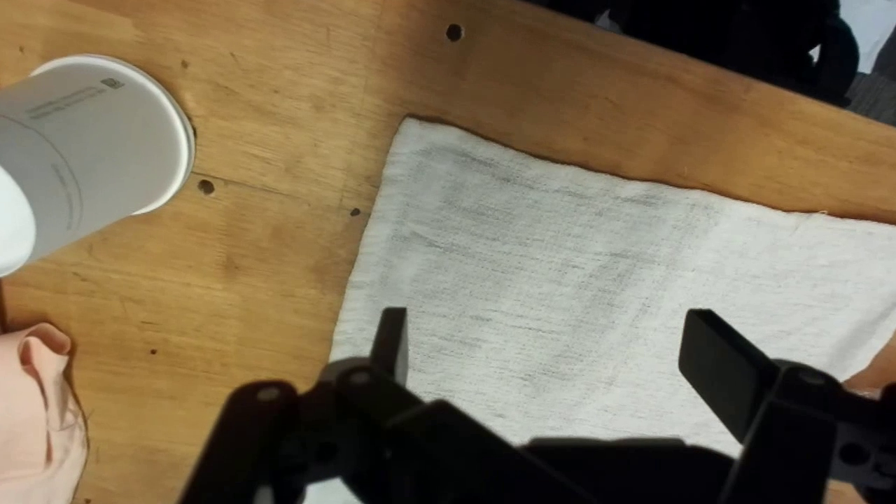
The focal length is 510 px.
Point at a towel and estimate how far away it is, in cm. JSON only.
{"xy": [560, 231], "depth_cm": 33.7}
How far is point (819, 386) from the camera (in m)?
0.112
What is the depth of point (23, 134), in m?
0.199
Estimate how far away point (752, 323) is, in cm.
37.8
